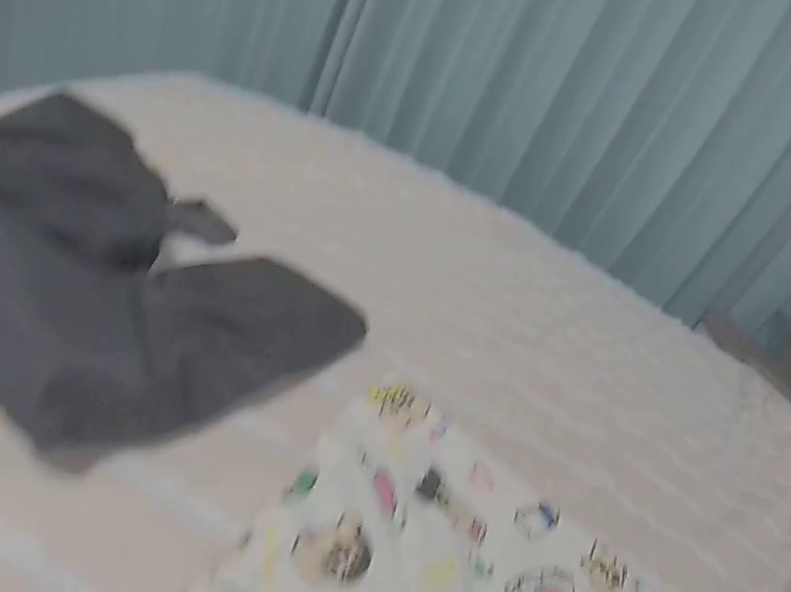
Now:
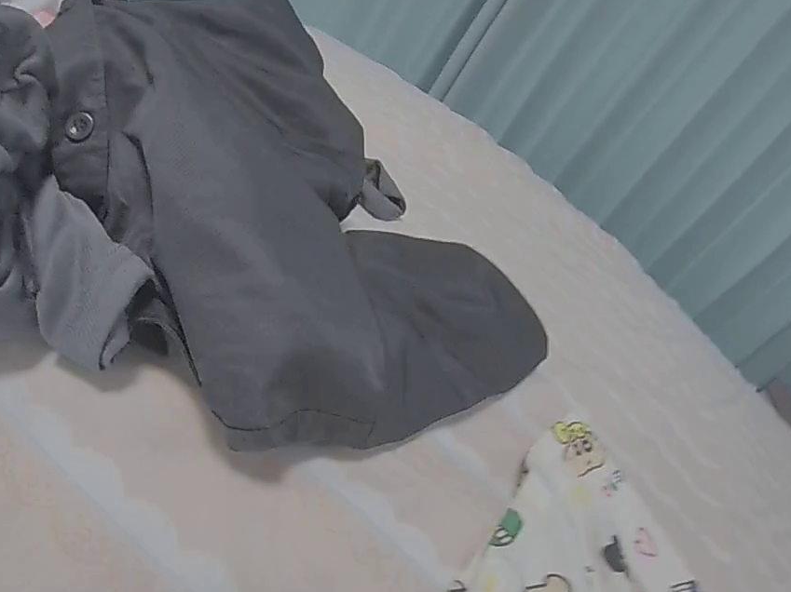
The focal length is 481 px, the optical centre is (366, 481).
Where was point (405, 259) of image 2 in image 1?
[199, 283]
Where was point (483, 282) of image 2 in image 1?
[278, 287]
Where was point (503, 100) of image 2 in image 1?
[385, 93]
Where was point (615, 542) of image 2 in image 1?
[432, 480]
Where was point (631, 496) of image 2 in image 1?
[460, 438]
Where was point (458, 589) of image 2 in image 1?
[245, 539]
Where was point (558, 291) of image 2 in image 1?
[413, 269]
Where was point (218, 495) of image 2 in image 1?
[37, 494]
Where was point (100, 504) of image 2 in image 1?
out of view
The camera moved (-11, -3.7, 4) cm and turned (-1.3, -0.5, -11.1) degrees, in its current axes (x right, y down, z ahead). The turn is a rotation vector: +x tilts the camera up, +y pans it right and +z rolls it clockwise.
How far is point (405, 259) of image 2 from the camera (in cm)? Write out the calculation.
In image 1: (199, 283)
Lens distortion: too large to triangulate
Depth by eye ≈ 28.5 cm
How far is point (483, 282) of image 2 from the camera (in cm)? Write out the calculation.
In image 1: (278, 287)
Lens distortion: too large to triangulate
Depth by eye ≈ 30.3 cm
